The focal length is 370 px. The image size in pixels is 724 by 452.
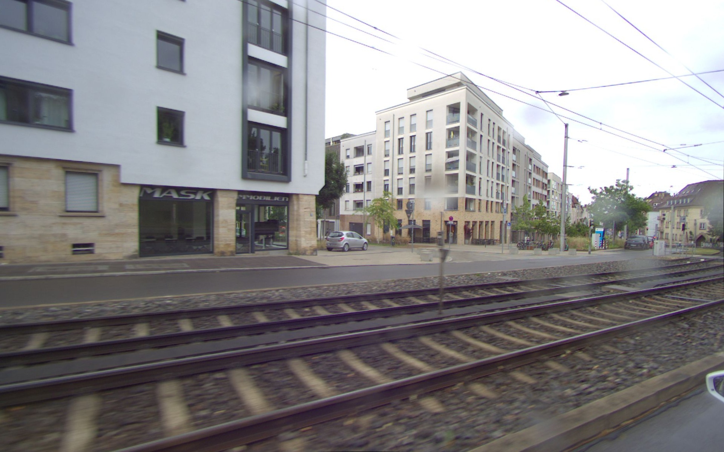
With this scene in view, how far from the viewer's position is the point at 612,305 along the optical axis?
7834 millimetres

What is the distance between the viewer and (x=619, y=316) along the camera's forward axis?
6.92 metres

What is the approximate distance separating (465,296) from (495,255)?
1547 cm

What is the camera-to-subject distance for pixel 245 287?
360 inches

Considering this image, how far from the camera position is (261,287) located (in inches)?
369

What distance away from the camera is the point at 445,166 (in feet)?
159

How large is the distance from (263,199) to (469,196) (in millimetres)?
36826

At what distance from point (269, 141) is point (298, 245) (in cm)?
567

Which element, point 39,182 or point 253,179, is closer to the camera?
point 39,182

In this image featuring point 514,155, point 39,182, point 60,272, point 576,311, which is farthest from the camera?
point 514,155

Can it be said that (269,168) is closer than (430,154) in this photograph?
Yes

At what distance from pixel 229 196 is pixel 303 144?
5.17 metres

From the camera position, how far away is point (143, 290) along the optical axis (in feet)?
29.1

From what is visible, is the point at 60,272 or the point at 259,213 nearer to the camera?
the point at 60,272

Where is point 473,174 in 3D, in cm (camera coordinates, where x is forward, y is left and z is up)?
(5056, -1477, 707)

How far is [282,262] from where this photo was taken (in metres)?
15.6

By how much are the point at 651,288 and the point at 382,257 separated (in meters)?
11.6

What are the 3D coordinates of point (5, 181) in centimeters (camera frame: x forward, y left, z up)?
(1298, 1257, 158)

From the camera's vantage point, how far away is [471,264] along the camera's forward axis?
16.0 meters

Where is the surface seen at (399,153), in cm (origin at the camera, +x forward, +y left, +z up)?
(5463, -511, 1071)

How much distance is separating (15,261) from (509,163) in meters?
67.0

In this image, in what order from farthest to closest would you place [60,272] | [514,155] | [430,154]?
[514,155]
[430,154]
[60,272]

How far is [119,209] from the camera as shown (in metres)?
15.1
